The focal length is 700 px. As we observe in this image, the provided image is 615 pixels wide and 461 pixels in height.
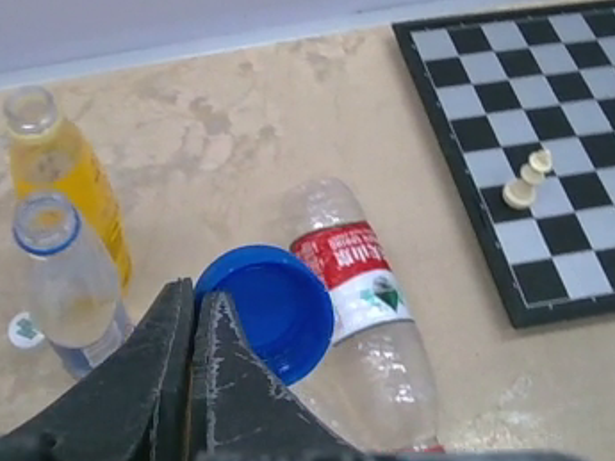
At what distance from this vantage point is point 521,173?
562 millimetres

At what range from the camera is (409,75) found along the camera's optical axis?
672mm

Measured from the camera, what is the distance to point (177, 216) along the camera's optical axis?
57.3cm

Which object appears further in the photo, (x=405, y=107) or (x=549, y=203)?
(x=405, y=107)

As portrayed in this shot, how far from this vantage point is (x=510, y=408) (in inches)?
20.81

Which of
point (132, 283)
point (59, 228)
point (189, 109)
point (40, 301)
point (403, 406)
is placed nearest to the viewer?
point (59, 228)

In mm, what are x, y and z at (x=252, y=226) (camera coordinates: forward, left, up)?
(576, 47, 3)

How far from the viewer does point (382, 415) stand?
47.2 centimetres

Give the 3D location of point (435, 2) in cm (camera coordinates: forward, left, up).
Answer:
(73.1, -13.4, 24.0)

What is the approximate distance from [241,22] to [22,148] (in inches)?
14.39

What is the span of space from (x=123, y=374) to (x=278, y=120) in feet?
1.811

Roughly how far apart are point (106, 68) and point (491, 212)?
37.3 centimetres

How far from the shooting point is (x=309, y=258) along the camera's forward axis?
0.513 m

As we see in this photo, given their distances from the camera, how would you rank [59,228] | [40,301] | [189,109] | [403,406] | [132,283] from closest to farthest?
[59,228], [40,301], [403,406], [132,283], [189,109]

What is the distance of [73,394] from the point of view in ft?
0.287

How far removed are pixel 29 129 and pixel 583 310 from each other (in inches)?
16.59

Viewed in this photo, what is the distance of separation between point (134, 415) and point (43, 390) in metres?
0.457

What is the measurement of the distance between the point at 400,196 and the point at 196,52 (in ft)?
0.795

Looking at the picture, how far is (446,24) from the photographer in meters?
0.683

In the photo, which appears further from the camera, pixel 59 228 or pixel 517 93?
pixel 517 93

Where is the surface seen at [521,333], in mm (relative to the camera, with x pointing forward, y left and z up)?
(558, -163, -78)

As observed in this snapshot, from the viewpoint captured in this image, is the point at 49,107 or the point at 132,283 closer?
the point at 49,107

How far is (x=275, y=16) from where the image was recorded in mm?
687
